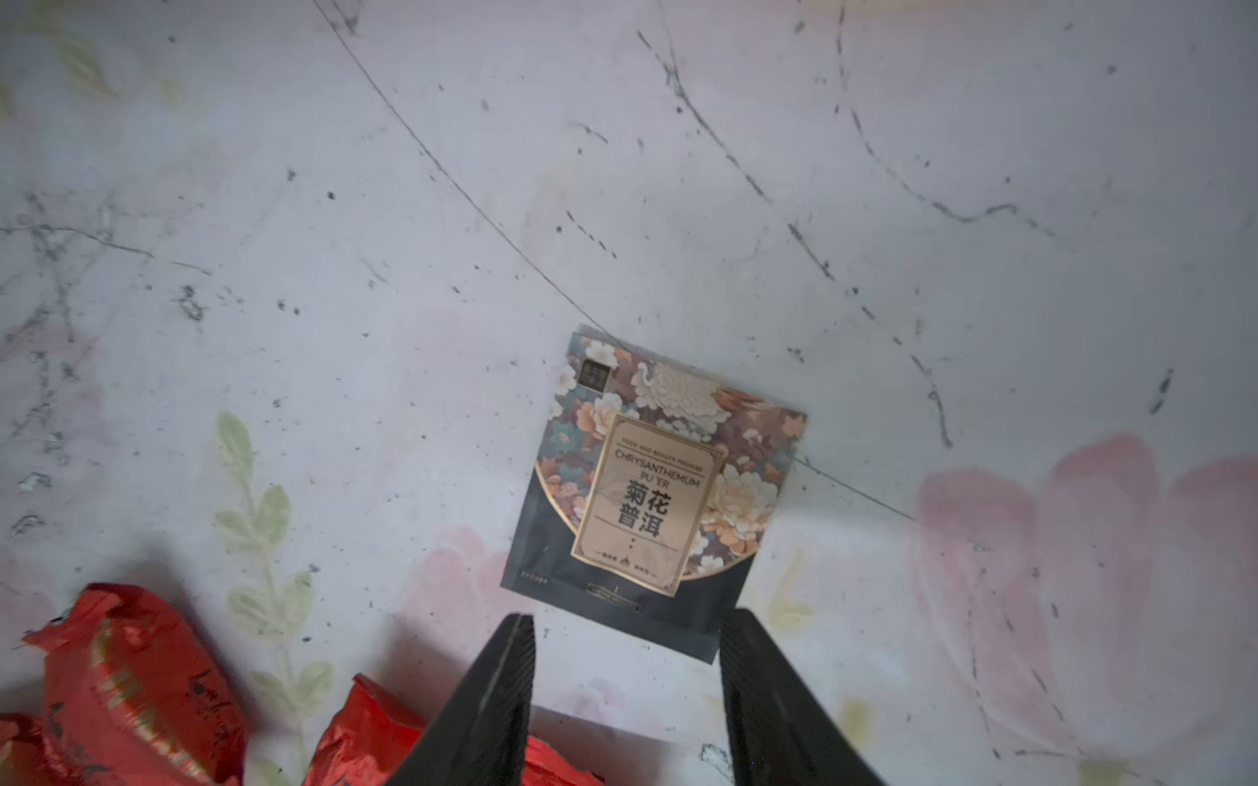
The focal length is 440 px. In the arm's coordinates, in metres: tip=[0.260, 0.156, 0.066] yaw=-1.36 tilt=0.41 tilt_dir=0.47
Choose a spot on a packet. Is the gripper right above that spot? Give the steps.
Packet: pixel (666, 454)
Going straight down, the gripper lands at: (644, 531)
Offset right in the picture ~ 0.007 m
Offset up in the picture ~ 0.026 m
Picture right, in the arm's axes = (cos(yaw), sin(yaw)) = (cos(-1.36), sin(-1.36)) = (0.209, -0.978)
Picture up, in the arm's axes = (-sin(yaw), cos(yaw)) = (0.978, 0.209)
Move = offset right * picture right + offset up * picture up = 0.007 * (0.209, -0.978) + 0.026 * (0.978, 0.209) = (0.027, -0.001) m
Goal = tip + move = (0.260, 0.156) + (0.027, -0.001) = (0.287, 0.155) m
Length of the move = sqrt(0.027**2 + (-0.001)**2) = 0.027 m
Lined up (within 0.02 m)? 0.027 >= 0.02, so no
